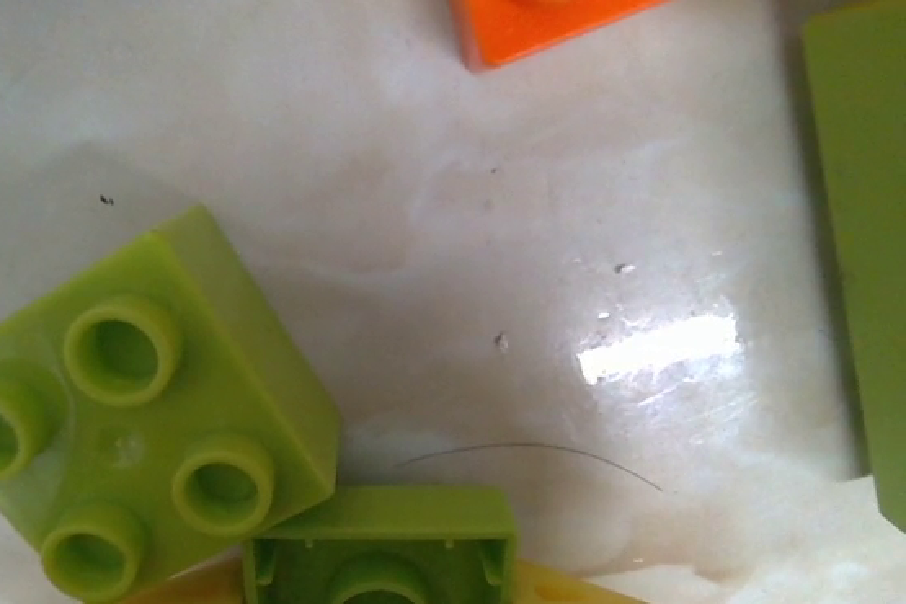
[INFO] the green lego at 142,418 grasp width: 4 cm.
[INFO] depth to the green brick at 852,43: 6 cm.
